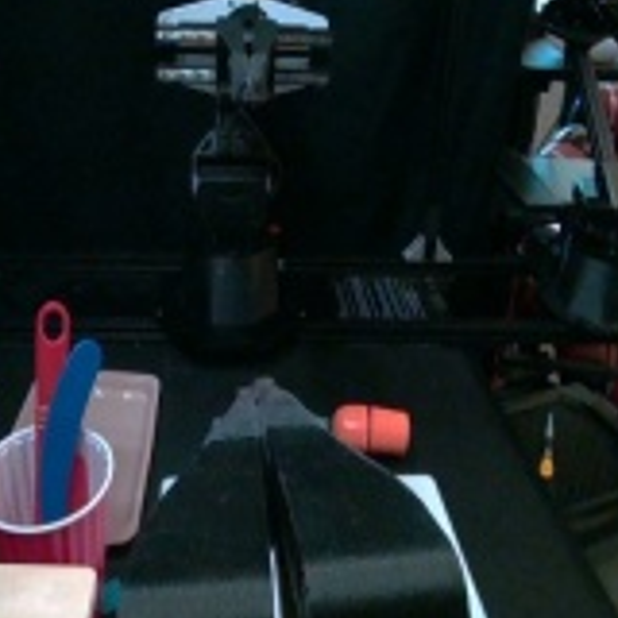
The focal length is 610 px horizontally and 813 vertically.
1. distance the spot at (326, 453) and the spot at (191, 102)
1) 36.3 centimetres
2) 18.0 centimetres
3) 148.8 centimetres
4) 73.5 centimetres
4)
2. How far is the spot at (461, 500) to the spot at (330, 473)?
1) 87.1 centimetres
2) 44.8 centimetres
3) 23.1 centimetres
2)
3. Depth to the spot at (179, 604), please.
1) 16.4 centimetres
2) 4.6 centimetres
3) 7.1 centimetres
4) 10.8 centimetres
3)
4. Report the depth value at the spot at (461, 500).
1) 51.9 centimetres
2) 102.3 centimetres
1)
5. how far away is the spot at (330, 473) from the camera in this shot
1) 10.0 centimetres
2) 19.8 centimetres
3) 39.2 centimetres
1)
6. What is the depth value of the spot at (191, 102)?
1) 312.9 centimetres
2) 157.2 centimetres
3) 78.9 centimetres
3)
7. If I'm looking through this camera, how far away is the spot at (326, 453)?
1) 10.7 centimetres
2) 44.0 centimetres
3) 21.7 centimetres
1)
